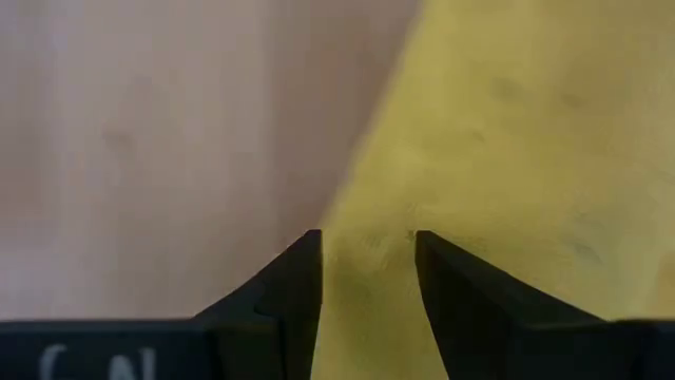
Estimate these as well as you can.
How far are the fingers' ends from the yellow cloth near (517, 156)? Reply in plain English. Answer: 0.076 metres.
